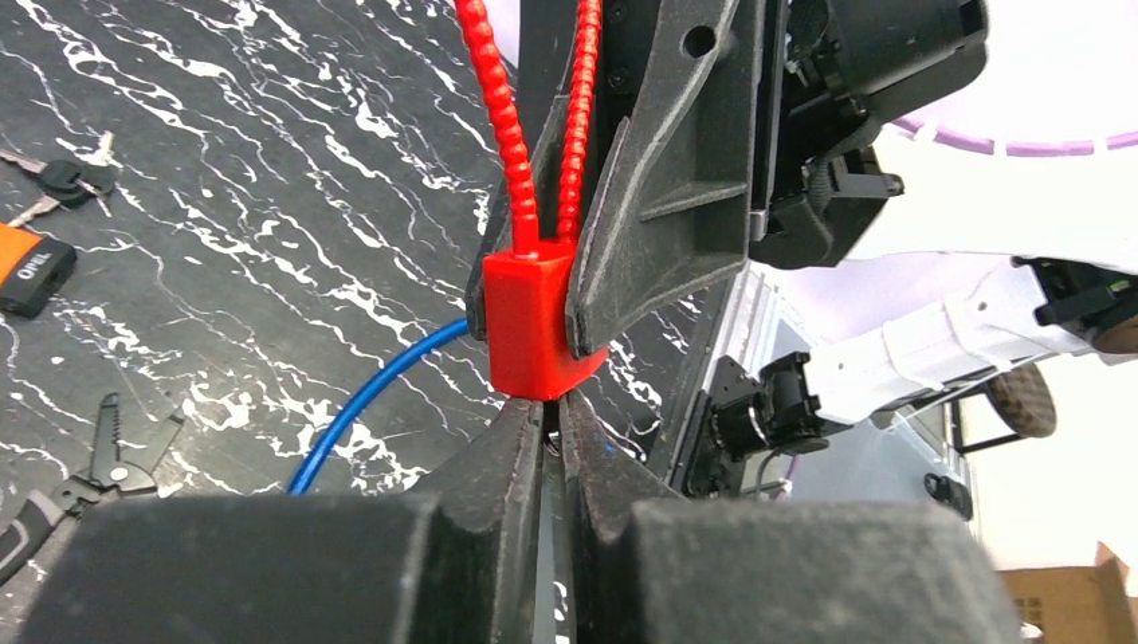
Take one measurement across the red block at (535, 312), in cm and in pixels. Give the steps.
True size ≈ 3.0 cm
Edge pixels: (522, 259), (557, 397)
Size in the image = √((557 - 522)² + (397 - 259)²) = 142 px
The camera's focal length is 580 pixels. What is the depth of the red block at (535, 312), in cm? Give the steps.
Distance = focal length · true size / size in the image = 580 · 3.0 / 142 = 12.3 cm
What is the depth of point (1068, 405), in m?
2.215
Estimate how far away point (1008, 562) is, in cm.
206.8
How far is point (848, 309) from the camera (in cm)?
83.2
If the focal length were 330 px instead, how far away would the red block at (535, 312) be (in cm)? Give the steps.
Distance = focal length · true size / size in the image = 330 · 3.0 / 142 = 7.0 cm
